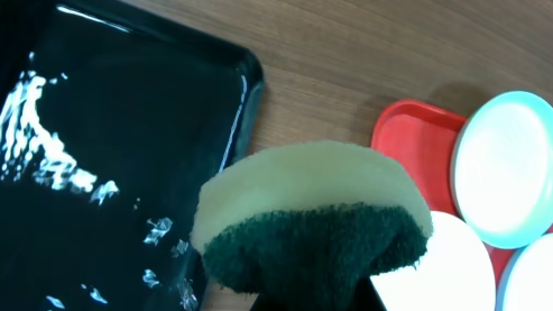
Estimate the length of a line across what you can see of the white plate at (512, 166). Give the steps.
True span ≈ 18.1 cm
Opposite edges: (511, 92), (511, 247)
Span in the image = 247 - 92 = 155 px
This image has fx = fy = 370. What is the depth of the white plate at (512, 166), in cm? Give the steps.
Distance from the camera = focal length * true span / span in the image = 370 * 18.1 / 155 = 43.2 cm
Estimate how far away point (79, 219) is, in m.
0.279
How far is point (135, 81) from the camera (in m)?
0.301
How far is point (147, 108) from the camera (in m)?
0.303
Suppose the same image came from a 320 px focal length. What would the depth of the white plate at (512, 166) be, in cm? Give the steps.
Distance from the camera = focal length * true span / span in the image = 320 * 18.1 / 155 = 37.4 cm
